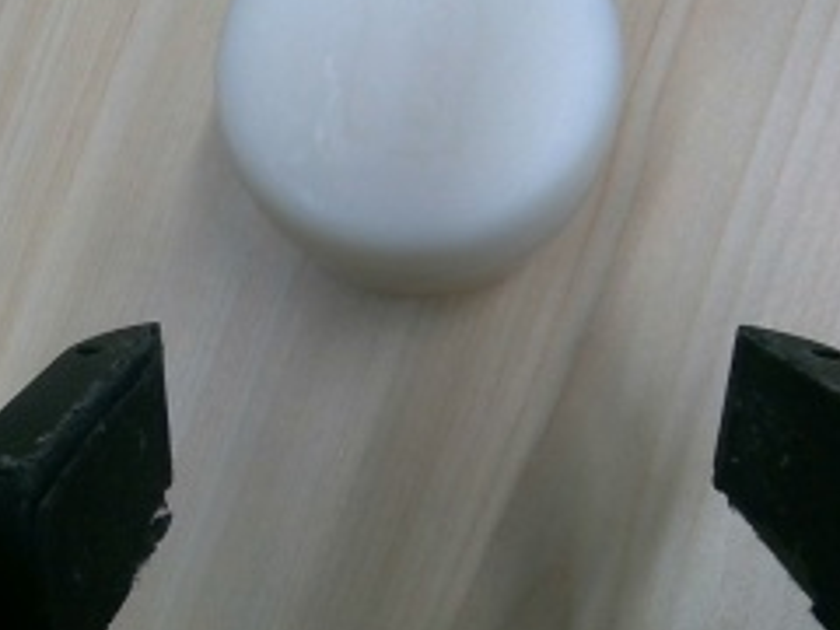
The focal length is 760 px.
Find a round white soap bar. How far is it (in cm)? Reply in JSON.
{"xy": [421, 57], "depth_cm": 11.5}
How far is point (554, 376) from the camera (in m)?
0.142
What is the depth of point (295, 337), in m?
0.150
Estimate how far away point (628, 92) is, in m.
0.145
